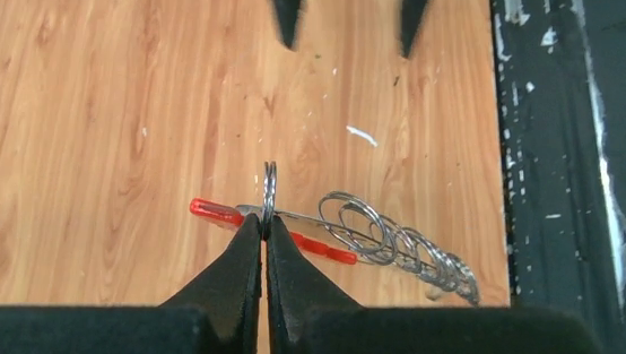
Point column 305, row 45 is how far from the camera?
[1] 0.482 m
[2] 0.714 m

1

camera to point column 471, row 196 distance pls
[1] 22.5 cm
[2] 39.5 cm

2

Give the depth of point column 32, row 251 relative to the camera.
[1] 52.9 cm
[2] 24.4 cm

1

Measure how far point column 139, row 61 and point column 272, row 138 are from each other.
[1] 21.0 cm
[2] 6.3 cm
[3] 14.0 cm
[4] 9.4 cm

1

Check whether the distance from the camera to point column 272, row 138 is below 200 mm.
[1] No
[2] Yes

1

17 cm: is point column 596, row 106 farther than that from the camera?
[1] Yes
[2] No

1

